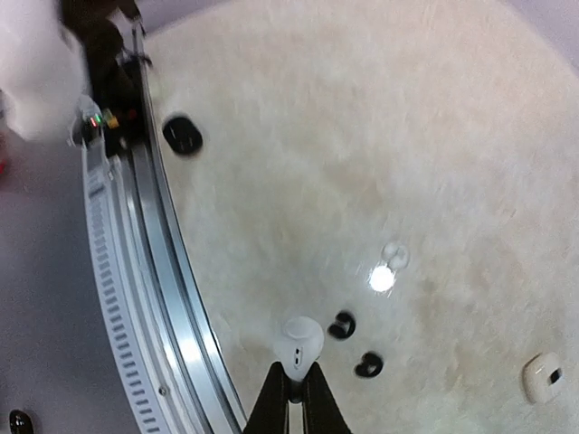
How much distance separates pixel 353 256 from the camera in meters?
0.299

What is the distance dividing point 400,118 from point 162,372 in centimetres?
39.5

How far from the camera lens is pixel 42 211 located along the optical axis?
1.200 feet

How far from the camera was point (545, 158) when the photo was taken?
0.307 m

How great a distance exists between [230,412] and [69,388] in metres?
0.222

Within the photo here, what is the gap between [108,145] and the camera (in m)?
0.372

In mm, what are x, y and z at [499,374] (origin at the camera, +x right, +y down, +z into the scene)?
(216, 164, 239)

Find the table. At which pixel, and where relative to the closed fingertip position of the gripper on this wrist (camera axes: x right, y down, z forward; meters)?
(362, 118), offset (0.084, -0.168, 0.257)

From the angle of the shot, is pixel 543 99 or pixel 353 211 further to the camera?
pixel 543 99

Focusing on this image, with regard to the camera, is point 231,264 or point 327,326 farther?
point 231,264

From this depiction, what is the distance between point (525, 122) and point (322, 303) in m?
0.364

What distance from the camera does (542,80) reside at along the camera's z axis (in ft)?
1.142

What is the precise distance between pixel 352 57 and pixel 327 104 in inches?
3.80

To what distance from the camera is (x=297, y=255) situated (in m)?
0.306

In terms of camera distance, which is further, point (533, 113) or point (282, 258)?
point (533, 113)

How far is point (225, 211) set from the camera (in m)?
0.330

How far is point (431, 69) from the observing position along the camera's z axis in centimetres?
36.8

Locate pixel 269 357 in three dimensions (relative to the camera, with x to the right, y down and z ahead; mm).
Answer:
(-21, 136, 276)
